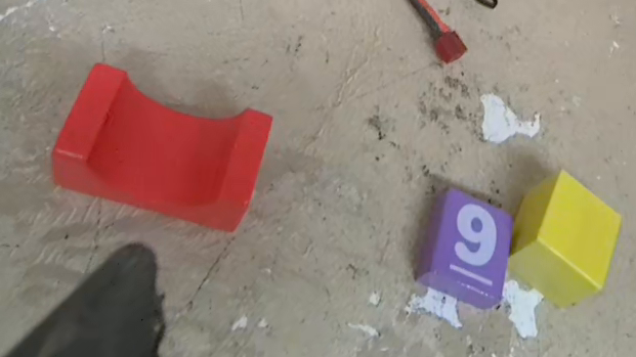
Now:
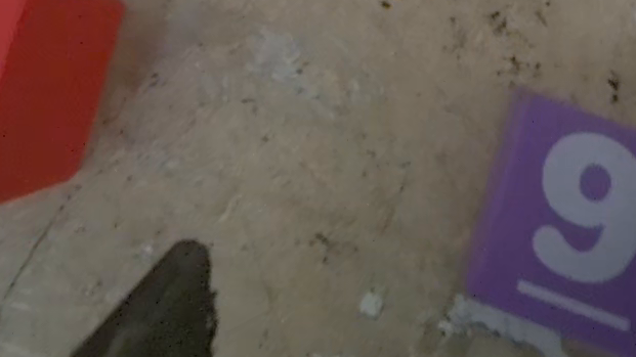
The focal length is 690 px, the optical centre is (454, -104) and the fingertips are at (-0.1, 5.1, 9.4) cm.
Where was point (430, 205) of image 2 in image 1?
[399, 252]
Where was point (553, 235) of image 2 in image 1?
[462, 246]
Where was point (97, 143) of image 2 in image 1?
[244, 217]
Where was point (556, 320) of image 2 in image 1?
[462, 286]
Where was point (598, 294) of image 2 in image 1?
[480, 270]
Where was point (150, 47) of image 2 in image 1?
[269, 171]
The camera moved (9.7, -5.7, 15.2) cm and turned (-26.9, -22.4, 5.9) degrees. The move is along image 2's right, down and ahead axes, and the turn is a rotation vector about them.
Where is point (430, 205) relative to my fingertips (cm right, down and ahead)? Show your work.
Match in image 1: (399, 252)
Lens distortion: small
With the camera's turn undone = (399, 252) rotated by (26.9, 22.4, -5.9) degrees = (690, -104)
Disparity in y = -104 - 205 = -309 px
Pixels from centre = -104 - (-104) = 0 px
Depth = (focal length × move down - pixels from centre × move ahead) / disparity = (690 × (-5.7) - 0 × 15.2) / (-309) = (-3933 - 0) / (-309) = -3933 / (-309) = 12.7 cm
Right of the camera ≈ -0.4 cm
Down from the camera ≈ 5.3 cm
Offset = (right, down, depth) - fingertips = (-0.4, 5.3, 12.7) - (-0.1, 5.1, 9.4) = (-0.3, 0.2, 3.3) cm
Between the fingers? no
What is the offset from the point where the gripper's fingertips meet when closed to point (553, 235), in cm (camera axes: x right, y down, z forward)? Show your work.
Match in image 1: (462, 246)
Lens distortion: small
With the camera's turn undone = (462, 246) rotated by (26.9, 22.4, -5.9) degrees = (754, -110)
Disparity in y = -110 - 235 = -345 px
Pixels from centre = -110 - (-104) = -6 px
Depth = (focal length × move down - pixels from centre × move ahead) / disparity = (690 × (-5.7) - (-6) × 15.2) / (-345) = (-3933 - (-91.2)) / (-345) = -3841.8 / (-345) = 11.1 cm
Right of the camera ≈ 1.6 cm
Down from the camera ≈ 5.1 cm
Offset = (right, down, depth) - fingertips = (1.6, 5.1, 11.1) - (-0.1, 5.1, 9.4) = (1.7, 0.0, 1.7) cm
Between the fingers? maybe
